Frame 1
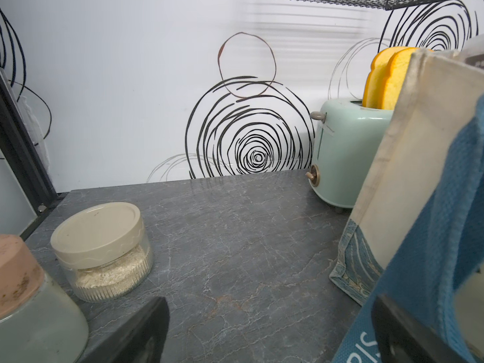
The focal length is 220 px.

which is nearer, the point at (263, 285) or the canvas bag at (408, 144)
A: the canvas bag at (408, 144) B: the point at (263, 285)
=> A
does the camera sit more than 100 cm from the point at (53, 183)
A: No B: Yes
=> A
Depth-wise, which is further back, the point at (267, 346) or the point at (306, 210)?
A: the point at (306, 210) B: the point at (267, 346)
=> A
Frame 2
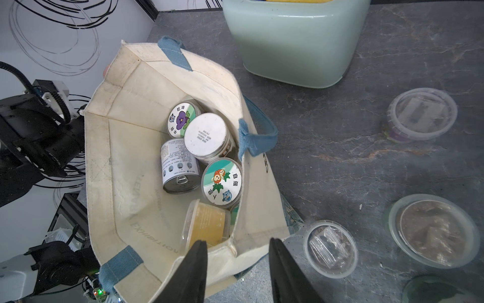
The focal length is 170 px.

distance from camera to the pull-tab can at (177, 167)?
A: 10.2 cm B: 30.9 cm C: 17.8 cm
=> B
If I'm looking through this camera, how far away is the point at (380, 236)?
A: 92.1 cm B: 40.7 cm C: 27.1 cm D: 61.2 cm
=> C
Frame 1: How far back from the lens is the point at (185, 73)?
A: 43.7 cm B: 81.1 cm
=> A
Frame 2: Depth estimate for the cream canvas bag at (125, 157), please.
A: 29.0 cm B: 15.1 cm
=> A
